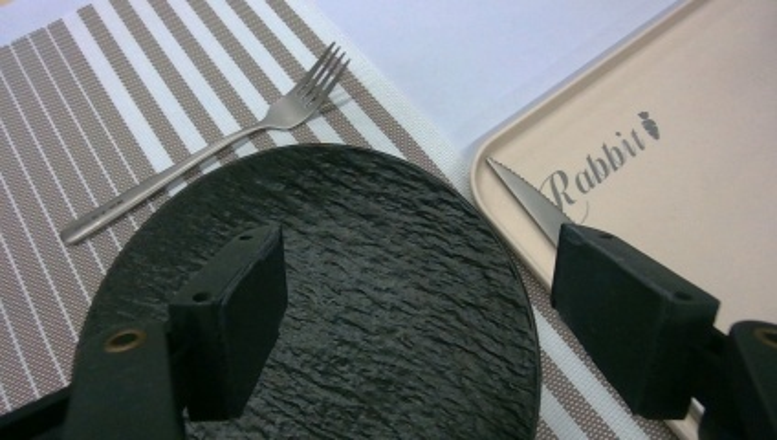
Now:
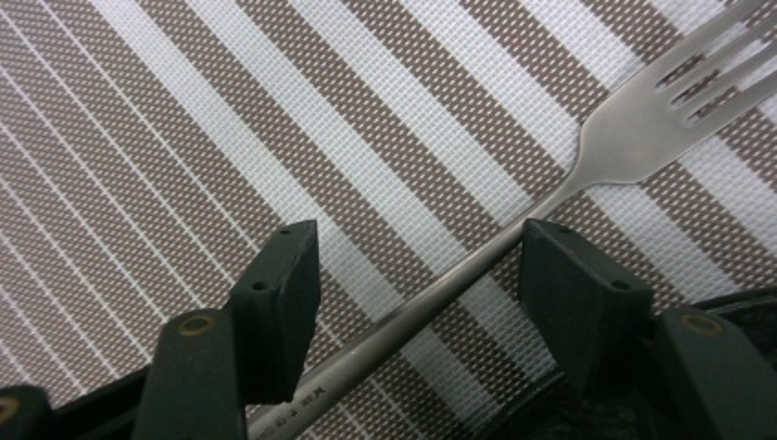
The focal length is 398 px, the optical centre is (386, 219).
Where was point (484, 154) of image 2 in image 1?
[226, 111]
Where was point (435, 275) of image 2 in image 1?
[190, 157]
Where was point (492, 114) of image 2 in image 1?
[233, 97]
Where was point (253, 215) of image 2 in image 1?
[113, 126]
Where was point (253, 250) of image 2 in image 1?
[107, 140]
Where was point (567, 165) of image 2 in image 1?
[259, 118]
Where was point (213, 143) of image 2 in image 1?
[105, 96]
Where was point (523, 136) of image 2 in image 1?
[243, 106]
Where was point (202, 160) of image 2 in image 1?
[97, 101]
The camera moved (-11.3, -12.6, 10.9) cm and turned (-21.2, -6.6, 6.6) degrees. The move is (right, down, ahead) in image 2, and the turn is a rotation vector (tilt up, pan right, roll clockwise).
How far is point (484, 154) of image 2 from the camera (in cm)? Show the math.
Match in image 1: (226, 111)
Lens distortion: small
Corrected for the turn = (226, 111) rotated by (21.2, 6.6, -6.6) degrees = (232, -43)
Shift in x = 232 - 484 = -252 px
Pixels from centre = 232 - 386 = -154 px
Depth = (focal length * move right - pixels from centre * move ahead) / shift = (398 * (-11.3) - (-154) * 10.9) / (-252) = (-4497.4 - (-1678.6)) / (-252) = -2818.8 / (-252) = 11.2 cm
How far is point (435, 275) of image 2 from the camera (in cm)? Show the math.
Match in image 1: (190, 157)
Lens distortion: small
Corrected for the turn = (190, 157) rotated by (21.2, 6.6, -6.6) degrees = (209, 21)
Shift in y = 21 - 275 = -254 px
Pixels from centre = 21 - 219 = -198 px
Depth = (focal length * move down - pixels from centre * move ahead) / shift = (398 * (-12.6) - (-198) * 10.9) / (-254) = (-5014.8 - (-2158.2)) / (-254) = -2856.6 / (-254) = 11.2 cm
